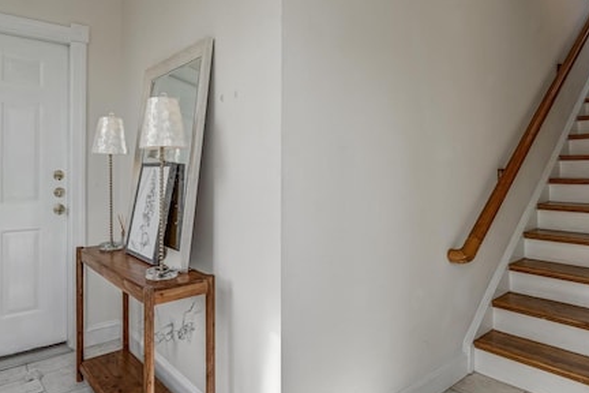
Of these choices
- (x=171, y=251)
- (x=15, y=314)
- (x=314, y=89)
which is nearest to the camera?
(x=314, y=89)

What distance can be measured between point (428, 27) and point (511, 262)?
1.66 m

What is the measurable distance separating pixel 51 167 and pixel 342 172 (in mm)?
1927

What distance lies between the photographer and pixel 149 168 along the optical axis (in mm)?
2047

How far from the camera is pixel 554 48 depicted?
326cm

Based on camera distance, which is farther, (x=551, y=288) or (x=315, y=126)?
(x=551, y=288)

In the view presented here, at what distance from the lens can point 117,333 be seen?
2667mm

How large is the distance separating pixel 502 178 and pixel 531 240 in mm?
700

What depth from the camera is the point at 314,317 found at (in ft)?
4.93

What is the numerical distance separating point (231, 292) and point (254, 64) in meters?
0.92

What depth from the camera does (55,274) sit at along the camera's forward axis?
2.43 metres

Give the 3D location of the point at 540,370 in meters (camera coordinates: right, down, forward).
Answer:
(1.22, 0.87, 2.16)

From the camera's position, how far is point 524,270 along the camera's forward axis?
261 centimetres

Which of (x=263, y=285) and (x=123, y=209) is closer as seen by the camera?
(x=263, y=285)

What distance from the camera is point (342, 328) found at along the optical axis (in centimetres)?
162

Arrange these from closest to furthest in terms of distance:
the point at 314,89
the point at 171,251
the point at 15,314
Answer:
the point at 314,89
the point at 171,251
the point at 15,314

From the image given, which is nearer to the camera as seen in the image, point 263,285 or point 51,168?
point 263,285

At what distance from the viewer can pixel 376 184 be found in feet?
5.63

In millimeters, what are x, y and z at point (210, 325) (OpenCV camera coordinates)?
(-341, 512, 1573)

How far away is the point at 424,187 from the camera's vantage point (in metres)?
1.97

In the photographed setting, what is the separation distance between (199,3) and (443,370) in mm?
2202

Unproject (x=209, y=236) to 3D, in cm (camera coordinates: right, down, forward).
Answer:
(-39, 18, 174)

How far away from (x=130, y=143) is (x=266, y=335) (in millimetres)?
1710
